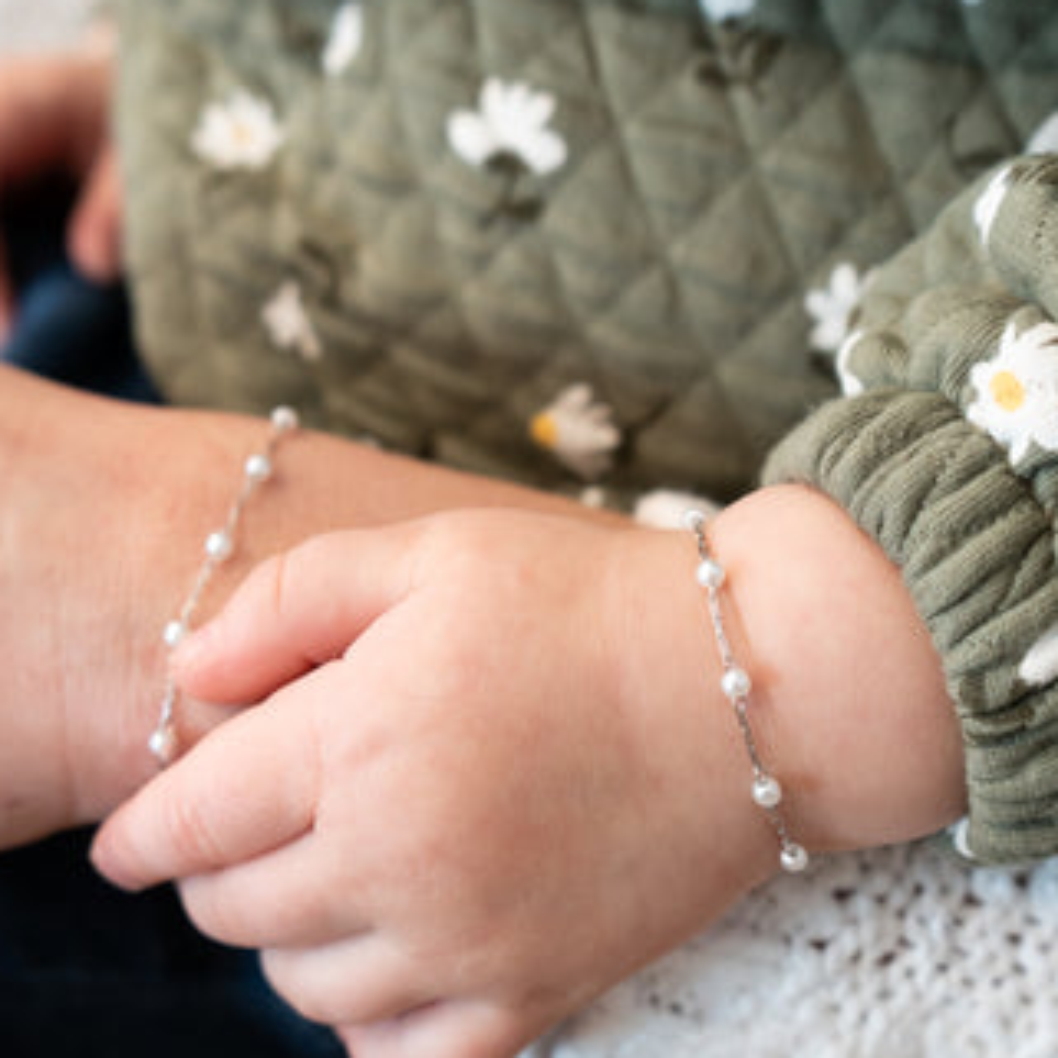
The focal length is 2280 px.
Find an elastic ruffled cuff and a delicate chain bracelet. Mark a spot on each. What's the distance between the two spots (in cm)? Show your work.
Elastic ruffled cuff: at (980, 611), depth ≈ 27.4 cm
Delicate chain bracelet: at (743, 697), depth ≈ 28.7 cm
Difference in the image plane ≈ 2.9 cm
Depth difference = 28.7 - 27.4 = 1.3 cm
Straight-line distance = sqrt(difference in the image plane^2 + depth difference^2) = sqrt(2.9^2 + 1.3^2) = 3.2 cm
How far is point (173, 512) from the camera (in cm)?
31.9
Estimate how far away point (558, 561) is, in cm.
29.4
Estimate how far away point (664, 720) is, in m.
0.29
